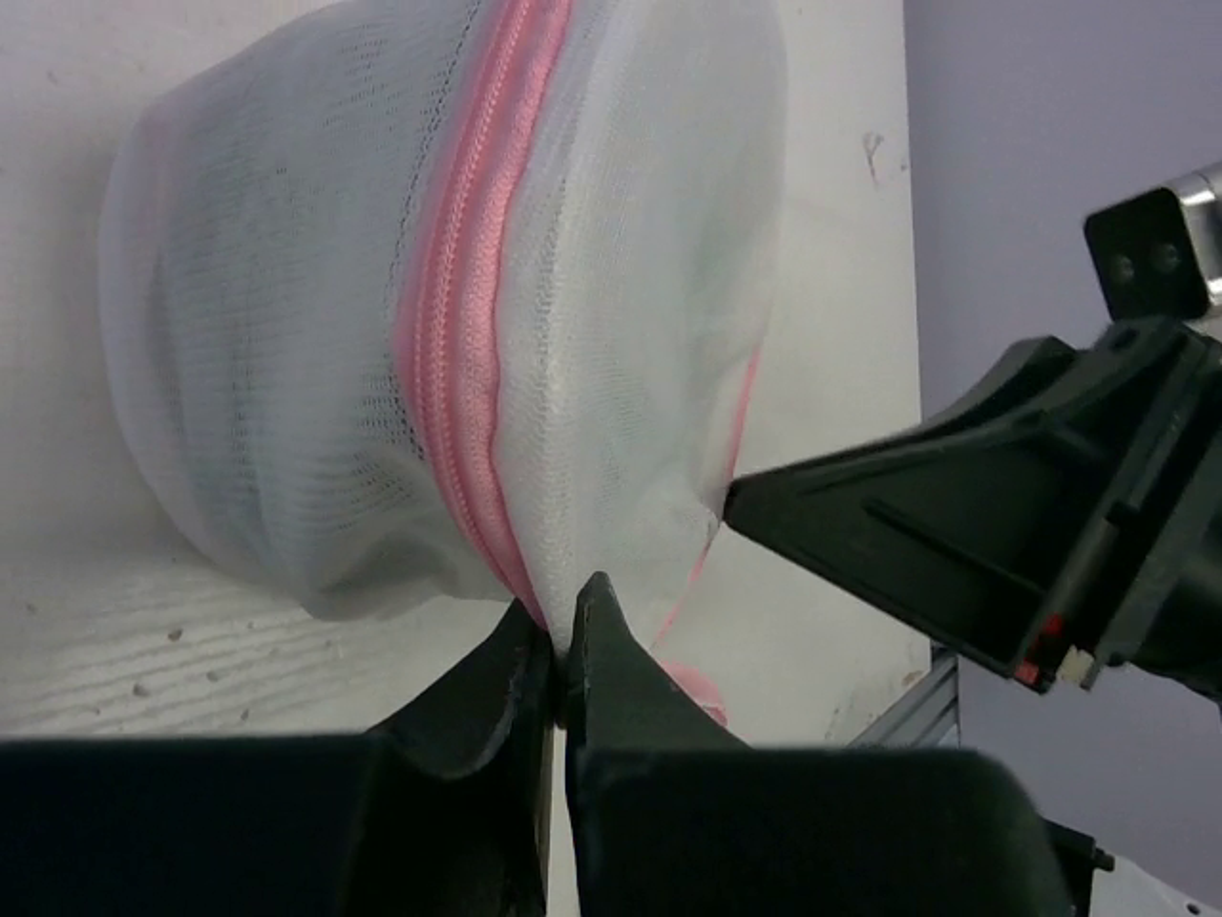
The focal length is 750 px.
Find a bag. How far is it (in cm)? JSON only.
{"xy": [440, 253], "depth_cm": 9.5}
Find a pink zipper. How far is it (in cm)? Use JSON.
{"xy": [447, 362], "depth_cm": 9.6}
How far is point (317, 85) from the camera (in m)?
0.117
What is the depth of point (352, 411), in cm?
11.3
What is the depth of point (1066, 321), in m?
0.631
